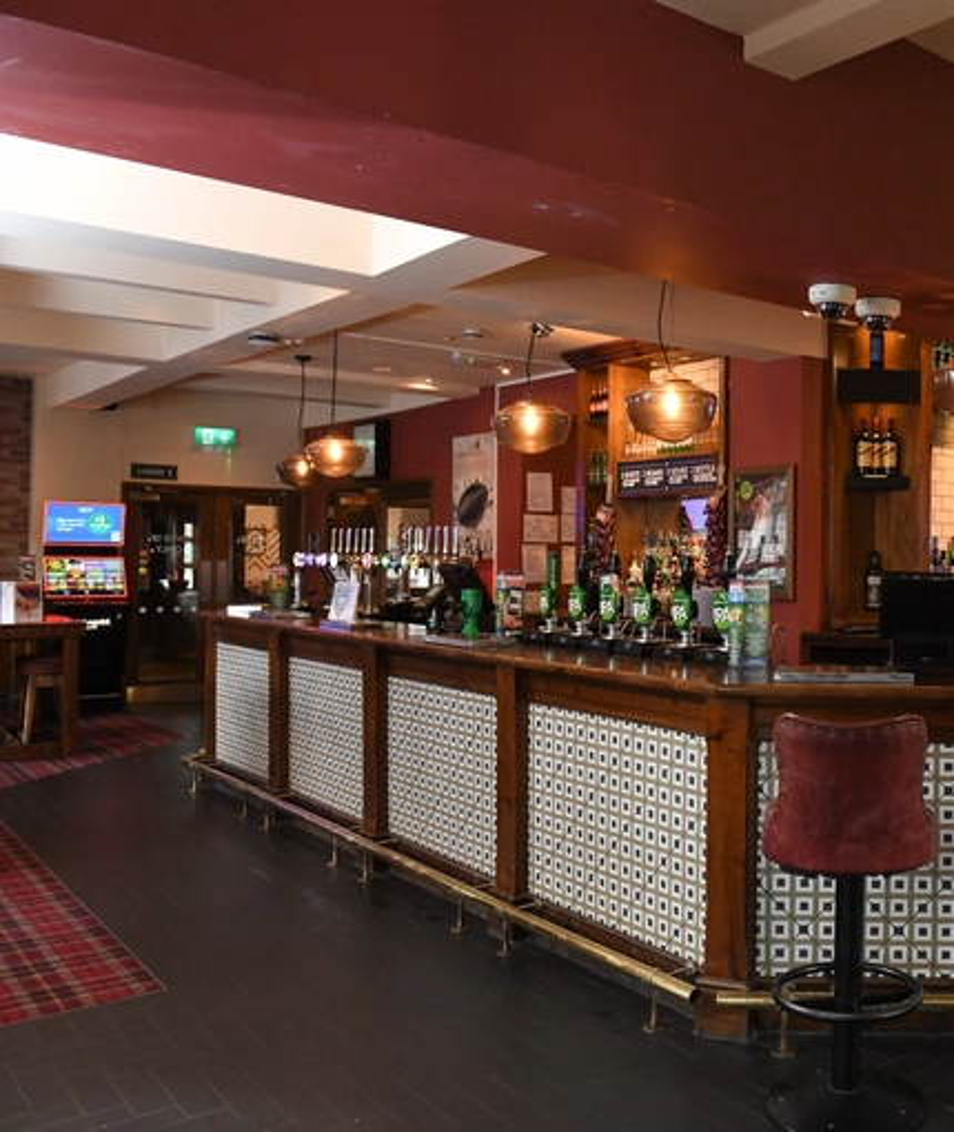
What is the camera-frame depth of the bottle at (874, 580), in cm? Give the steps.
Opposite edges: (875, 550), (871, 610)
True size across the view ~ 39.9 cm
Apparent size = sqrt((875 - 871)**2 + (610 - 550)**2) = 60 px
Focal length ~ 1100 px
Depth = focal length * true size / apparent size = 1100 * 39.9 / 60 = 731.5 cm
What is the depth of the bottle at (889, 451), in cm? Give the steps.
Opposite edges: (888, 417), (890, 476)
True size across the view ~ 38.6 cm
Apparent size = sqrt((890 - 888)**2 + (476 - 417)**2) = 59 px
Depth = focal length * true size / apparent size = 1100 * 38.6 / 59 = 719.7 cm
